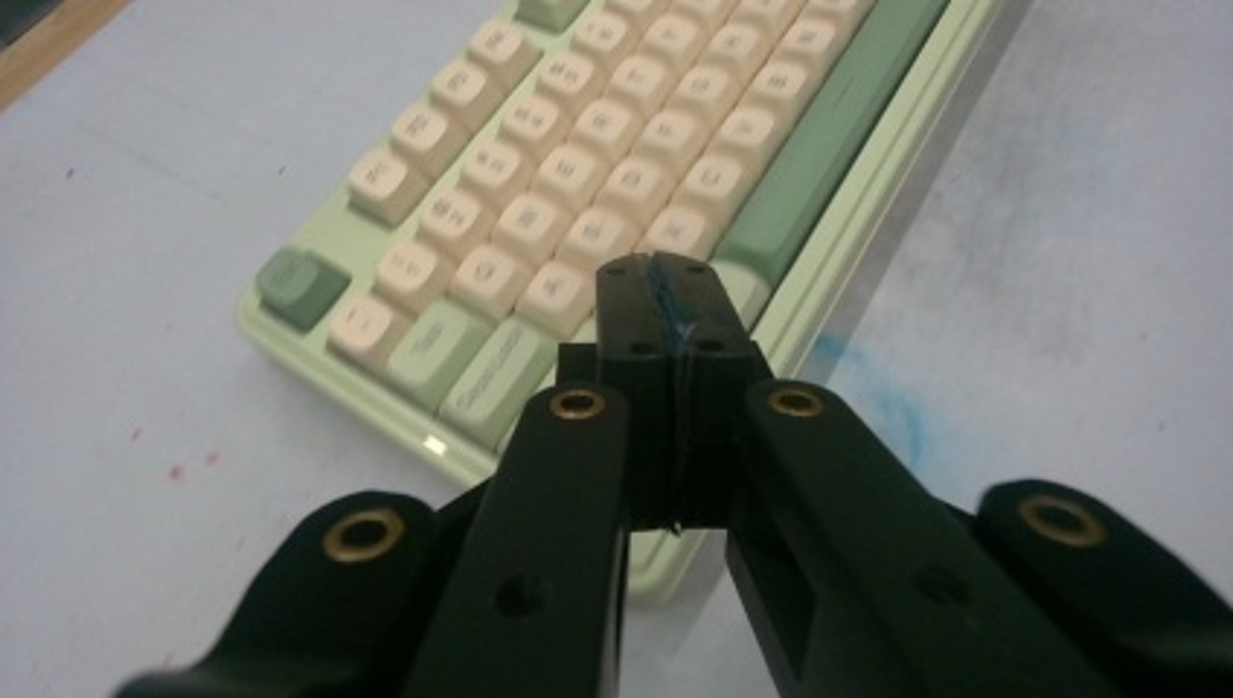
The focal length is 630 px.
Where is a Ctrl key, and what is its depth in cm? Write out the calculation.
Position in the image: (300, 283)
Edges: (265, 267), (329, 307)
Apparent size = √((329 - 265)² + (307 - 267)²) = 75 px
True size ≈ 1.9 cm
Depth = focal length × true size / apparent size = 630 × 1.9 / 75 = 16.0 cm
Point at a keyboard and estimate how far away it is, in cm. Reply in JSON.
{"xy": [699, 129], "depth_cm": 17.6}
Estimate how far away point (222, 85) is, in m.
0.276
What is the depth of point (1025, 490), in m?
0.065
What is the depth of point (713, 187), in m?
0.165
